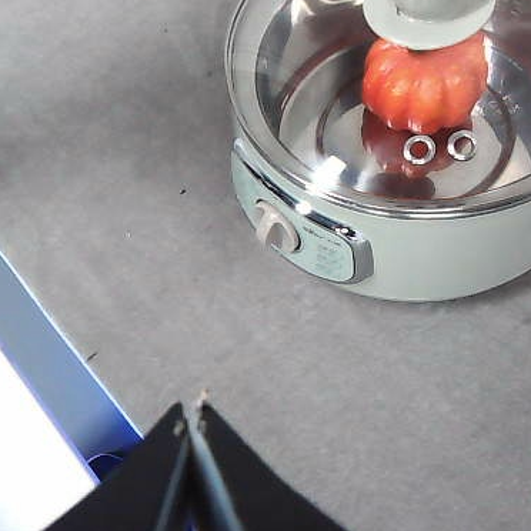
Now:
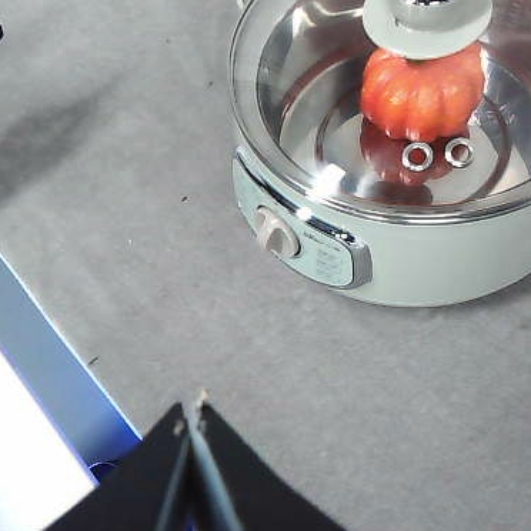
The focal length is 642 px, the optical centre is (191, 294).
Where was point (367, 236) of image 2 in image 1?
[368, 230]
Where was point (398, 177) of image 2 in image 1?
[400, 170]
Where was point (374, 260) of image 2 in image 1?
[375, 255]
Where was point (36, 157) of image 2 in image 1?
[33, 150]
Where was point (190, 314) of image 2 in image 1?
[189, 309]
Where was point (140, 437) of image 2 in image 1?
[140, 435]
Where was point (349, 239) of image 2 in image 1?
[349, 233]
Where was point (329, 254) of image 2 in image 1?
[329, 249]
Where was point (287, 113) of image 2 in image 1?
[287, 104]
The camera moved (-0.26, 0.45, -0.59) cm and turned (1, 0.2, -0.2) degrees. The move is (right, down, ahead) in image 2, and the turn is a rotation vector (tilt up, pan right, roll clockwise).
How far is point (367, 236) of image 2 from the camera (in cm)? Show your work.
Same point in image 1: (368, 230)
Lens distortion: small
With the camera's turn undone = (368, 230) rotated by (-1, -0.2, 0.2) degrees = (366, 242)
Disparity in y = 242 − 236 = 6 px, too small to triangulate
Estimated depth ≈ 37.3 cm
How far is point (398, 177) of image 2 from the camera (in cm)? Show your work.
Same point in image 1: (400, 170)
Lens distortion: small
With the camera's turn undone = (400, 170) rotated by (-1, -0.2, 0.2) degrees = (397, 182)
Disparity in y = 182 − 177 = 5 px, too small to triangulate
Estimated depth ≈ 47.7 cm
